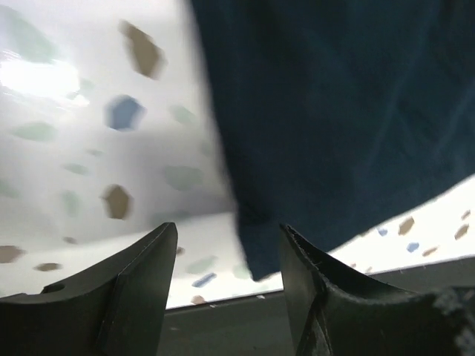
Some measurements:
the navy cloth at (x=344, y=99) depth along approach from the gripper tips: 0.043 meters.
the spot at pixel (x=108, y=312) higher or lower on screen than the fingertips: Lower.
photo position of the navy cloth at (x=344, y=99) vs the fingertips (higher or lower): Higher.
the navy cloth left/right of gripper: Right.
